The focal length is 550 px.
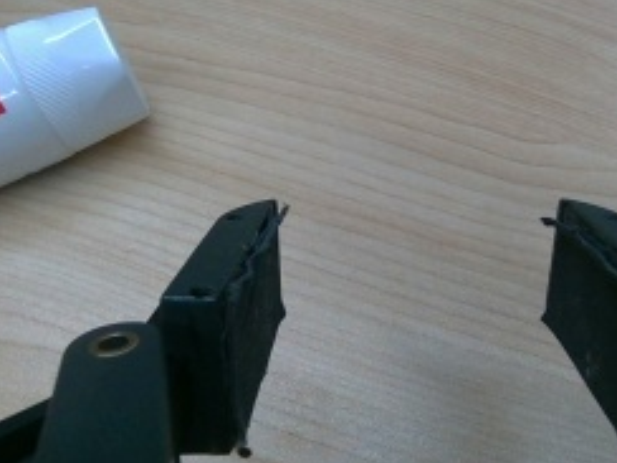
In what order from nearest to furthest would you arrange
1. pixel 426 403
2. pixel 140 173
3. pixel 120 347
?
pixel 120 347, pixel 426 403, pixel 140 173

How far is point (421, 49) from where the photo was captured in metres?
0.202

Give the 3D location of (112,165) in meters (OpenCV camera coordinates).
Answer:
(-0.061, -0.021, 0.180)

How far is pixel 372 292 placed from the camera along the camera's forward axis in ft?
0.489

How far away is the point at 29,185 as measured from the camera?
0.177 m

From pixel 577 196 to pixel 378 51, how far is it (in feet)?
0.297

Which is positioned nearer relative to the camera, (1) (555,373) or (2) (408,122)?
(1) (555,373)

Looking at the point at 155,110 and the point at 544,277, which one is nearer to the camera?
the point at 544,277

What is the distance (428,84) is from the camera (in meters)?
0.192

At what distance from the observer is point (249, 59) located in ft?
0.669

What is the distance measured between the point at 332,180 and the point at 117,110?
66mm

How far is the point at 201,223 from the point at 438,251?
69 mm

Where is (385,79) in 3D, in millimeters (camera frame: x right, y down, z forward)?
(28, -55, 194)

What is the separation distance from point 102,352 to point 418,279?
98 millimetres

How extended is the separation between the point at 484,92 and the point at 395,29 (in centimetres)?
4.7

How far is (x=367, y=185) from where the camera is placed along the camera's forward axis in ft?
0.554

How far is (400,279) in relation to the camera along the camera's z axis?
0.150m

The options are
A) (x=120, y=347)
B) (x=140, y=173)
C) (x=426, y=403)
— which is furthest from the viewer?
(x=140, y=173)

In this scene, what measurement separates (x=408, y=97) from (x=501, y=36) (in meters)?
0.052

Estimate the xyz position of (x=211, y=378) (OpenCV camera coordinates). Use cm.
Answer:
(-1.2, 1.9, 7.3)

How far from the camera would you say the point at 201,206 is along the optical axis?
16.9 cm

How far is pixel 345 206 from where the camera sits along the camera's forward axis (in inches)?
6.51

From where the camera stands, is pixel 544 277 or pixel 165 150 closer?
pixel 544 277
